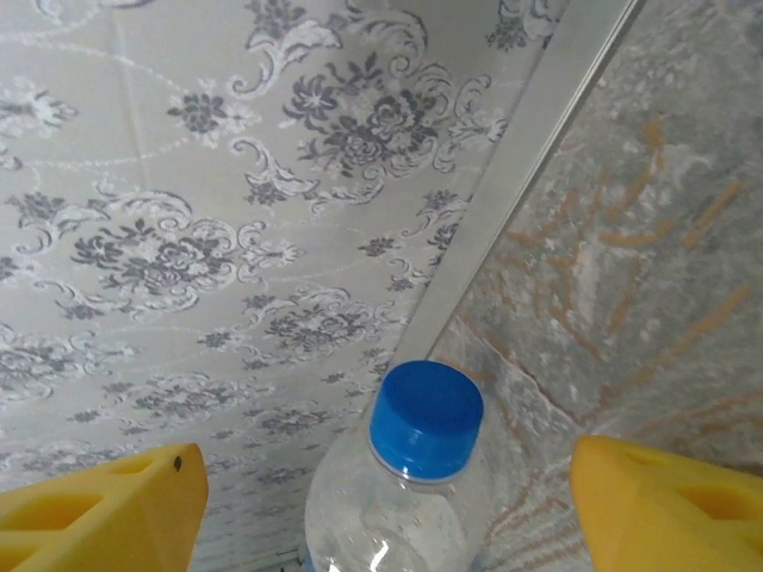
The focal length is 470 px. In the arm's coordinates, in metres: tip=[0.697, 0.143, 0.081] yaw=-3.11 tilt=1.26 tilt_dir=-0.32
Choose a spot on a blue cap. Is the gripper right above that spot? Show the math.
Blue cap: pixel (423, 423)
Where the gripper would land: (591, 424)
Error right in the image ≈ -0.022 m
Error up in the image ≈ -0.003 m
Image right, in the arm's axes = (cos(yaw), sin(yaw)) = (cos(-3.11), sin(-3.11)) = (-1.000, -0.032)
Image up, in the arm's axes = (-sin(yaw), cos(yaw)) = (0.032, -1.000)
Move = error right × image right + error up × image up = -0.022 × (-1.000, -0.032) + (-0.003) × (0.032, -1.000) = (0.022, 0.004) m
Goal = tip + move = (0.697, 0.143) + (0.022, 0.004) = (0.719, 0.147) m
Distance to move = √(0.022² + 0.004²) = 0.022 m
Lined up (within 0.02 m)? 0.022 ≥ 0.02, so no
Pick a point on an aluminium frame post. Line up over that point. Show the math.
Aluminium frame post: pixel (525, 155)
Where the gripper would land: (591, 424)
Error right in the image ≈ -0.038 m
Error up in the image ≈ 0.068 m
Image right, in the arm's axes = (cos(yaw), sin(yaw)) = (cos(-3.11), sin(-3.11)) = (-1.000, -0.032)
Image up, in the arm's axes = (-sin(yaw), cos(yaw)) = (0.032, -1.000)
Move = error right × image right + error up × image up = -0.038 × (-1.000, -0.032) + 0.068 × (0.032, -1.000) = (0.040, -0.067) m
Goal = tip + move = (0.697, 0.143) + (0.040, -0.067) = (0.737, 0.076) m
Distance to move = √(0.040² + (-0.067)²) = 0.078 m
Lined up to begin with (within 0.02 m)? 0.078 ≥ 0.02, so no
